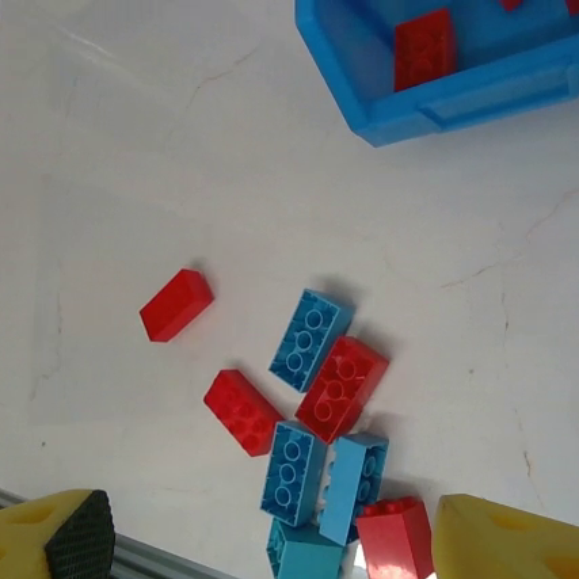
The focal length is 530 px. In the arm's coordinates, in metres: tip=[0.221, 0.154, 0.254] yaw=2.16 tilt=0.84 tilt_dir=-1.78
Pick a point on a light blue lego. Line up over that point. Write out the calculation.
Light blue lego: at (322, 319)
Spot straight below the gripper: (544, 424)
Gap right in the image ≈ -0.126 m
Gap up in the image ≈ 0.061 m
Image right, in the arm's axes = (cos(yaw), sin(yaw)) = (cos(2.16), sin(2.16)) = (-0.556, 0.831)
Image up, in the arm's axes = (-sin(yaw), cos(yaw)) = (-0.831, -0.556)
Move = gap right × image right + gap up × image up = -0.126 × (-0.556, 0.831) + 0.061 × (-0.831, -0.556) = (0.019, -0.139) m
Goal = tip + move = (0.221, 0.154) + (0.019, -0.139) = (0.240, 0.015) m
Distance to move = √(0.019² + (-0.139)²) = 0.140 m
Lined up before moving (within 0.02 m)? 0.140 ≥ 0.02, so no
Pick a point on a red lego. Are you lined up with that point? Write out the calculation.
Red lego: at (186, 294)
Spot straight below the gripper: (544, 424)
Gap right in the image ≈ -0.252 m
Gap up in the image ≈ 0.089 m
Image right, in the arm's axes = (cos(yaw), sin(yaw)) = (cos(2.16), sin(2.16)) = (-0.556, 0.831)
Image up, in the arm's axes = (-sin(yaw), cos(yaw)) = (-0.831, -0.556)
Move = gap right × image right + gap up × image up = -0.252 × (-0.556, 0.831) + 0.089 × (-0.831, -0.556) = (0.066, -0.259) m
Goal = tip + move = (0.221, 0.154) + (0.066, -0.259) = (0.287, -0.105) m
Distance to move = √(0.066² + (-0.259)²) = 0.267 m
Lined up (within 0.02 m)? 0.267 ≥ 0.02, so no
